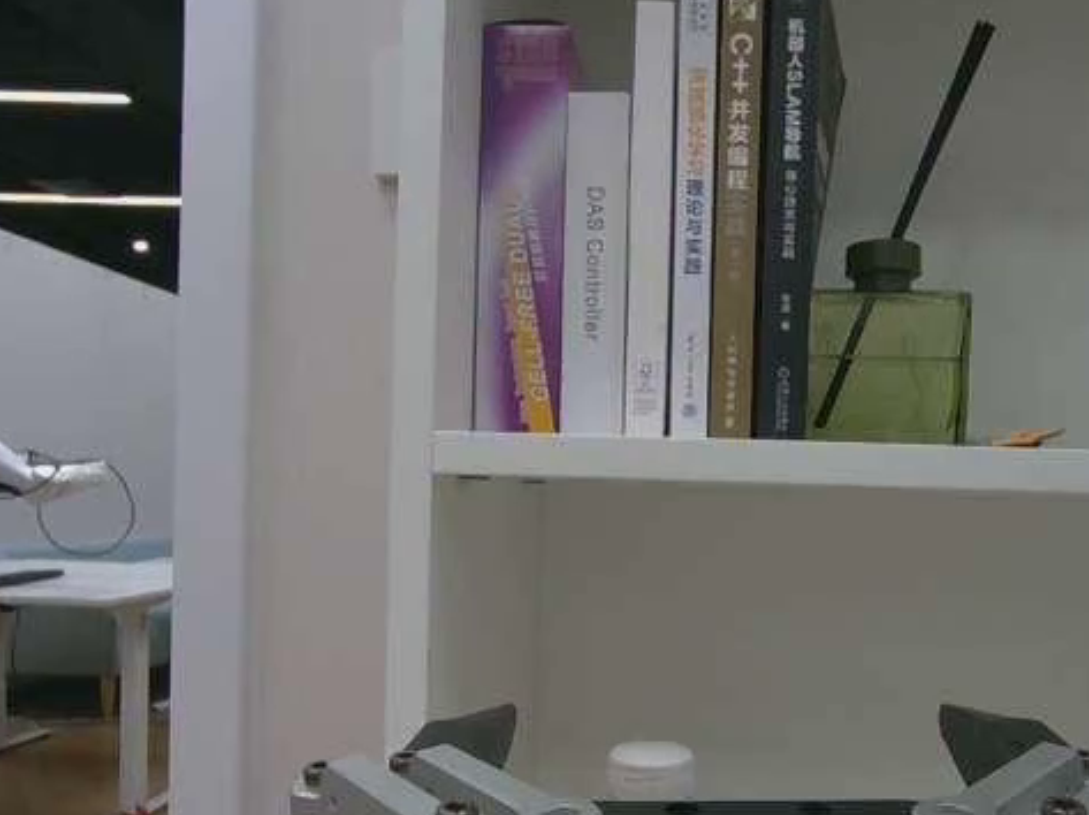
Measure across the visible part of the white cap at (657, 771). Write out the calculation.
Real size: about 3.8 cm
Edge pixels: (608, 771), (694, 771)
Size in pixels = 694 - 608 = 86 px
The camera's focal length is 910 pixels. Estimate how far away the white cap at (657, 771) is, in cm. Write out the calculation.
Distance = focal length * real size / size in pixels = 910 * 3.8 / 86 = 40.2 cm
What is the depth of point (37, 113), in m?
5.38
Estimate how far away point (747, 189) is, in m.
0.42
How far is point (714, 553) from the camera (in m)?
0.61
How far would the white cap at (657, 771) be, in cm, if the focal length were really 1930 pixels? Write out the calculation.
Distance = focal length * real size / size in pixels = 1930 * 3.8 / 86 = 85.3 cm
